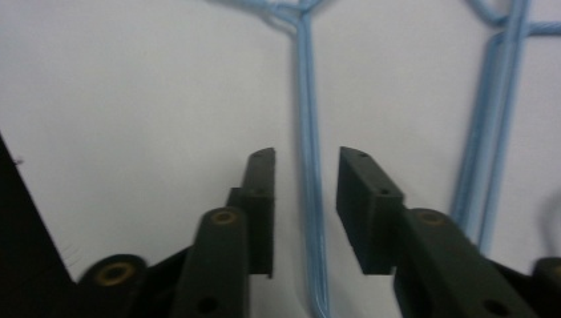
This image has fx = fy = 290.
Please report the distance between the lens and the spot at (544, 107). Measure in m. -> 0.144 metres
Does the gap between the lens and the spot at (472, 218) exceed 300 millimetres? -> No
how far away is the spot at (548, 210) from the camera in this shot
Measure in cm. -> 12.9 centimetres
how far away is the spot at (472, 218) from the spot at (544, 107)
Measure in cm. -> 7.2 centimetres
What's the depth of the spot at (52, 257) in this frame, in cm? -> 12.1 centimetres
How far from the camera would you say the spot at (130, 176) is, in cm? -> 13.0 centimetres
